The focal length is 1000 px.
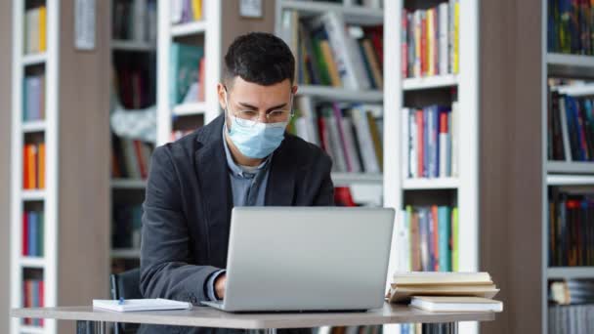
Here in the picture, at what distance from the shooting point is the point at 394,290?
2283 mm

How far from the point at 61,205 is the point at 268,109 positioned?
3.03m

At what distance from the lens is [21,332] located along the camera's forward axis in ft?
18.0

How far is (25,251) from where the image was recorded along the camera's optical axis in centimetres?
549

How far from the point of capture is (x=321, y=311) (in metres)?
2.09

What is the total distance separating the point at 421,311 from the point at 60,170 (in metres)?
3.46

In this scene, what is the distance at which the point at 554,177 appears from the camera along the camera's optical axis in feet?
11.9

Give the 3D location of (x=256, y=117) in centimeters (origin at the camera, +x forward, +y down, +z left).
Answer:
(248, -12, 10)

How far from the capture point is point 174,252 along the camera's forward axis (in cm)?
243

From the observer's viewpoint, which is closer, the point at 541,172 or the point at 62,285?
the point at 541,172

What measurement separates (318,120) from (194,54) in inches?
27.0

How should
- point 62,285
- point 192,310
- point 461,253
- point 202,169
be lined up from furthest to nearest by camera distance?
point 62,285 → point 461,253 → point 202,169 → point 192,310

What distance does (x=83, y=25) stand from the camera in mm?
5324

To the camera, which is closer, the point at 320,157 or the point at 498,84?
the point at 320,157

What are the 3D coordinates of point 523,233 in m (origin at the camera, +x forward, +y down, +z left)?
(3.55, 0.24, -0.80)

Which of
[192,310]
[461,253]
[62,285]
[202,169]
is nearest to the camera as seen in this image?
[192,310]

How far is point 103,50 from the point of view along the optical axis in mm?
5367

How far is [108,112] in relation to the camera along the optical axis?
17.7 ft

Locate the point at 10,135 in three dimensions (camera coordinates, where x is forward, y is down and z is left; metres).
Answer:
(5.59, -0.18, 1.60)

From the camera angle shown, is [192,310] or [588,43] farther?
[588,43]

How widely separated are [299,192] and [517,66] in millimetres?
1304

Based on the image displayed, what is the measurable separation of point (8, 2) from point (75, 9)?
0.56 metres

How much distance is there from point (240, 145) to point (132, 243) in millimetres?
3522
